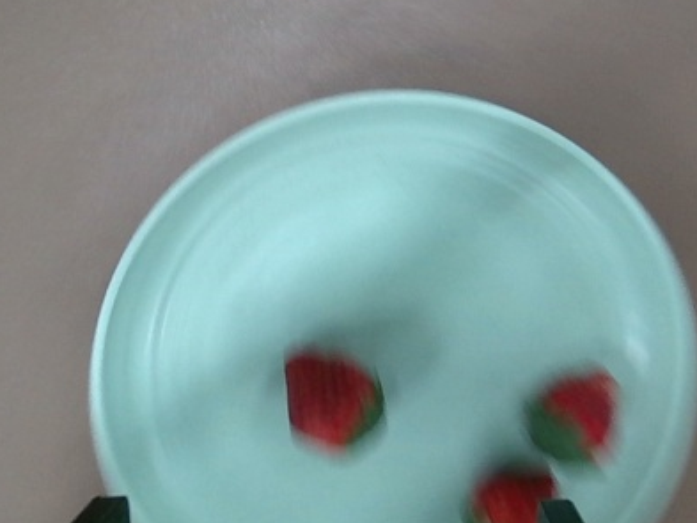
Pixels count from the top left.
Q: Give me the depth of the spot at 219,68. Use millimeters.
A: 228 millimeters
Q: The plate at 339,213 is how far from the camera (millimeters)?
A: 231 millimeters
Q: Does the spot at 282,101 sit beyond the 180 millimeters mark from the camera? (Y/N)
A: Y
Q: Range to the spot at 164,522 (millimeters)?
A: 235 millimeters
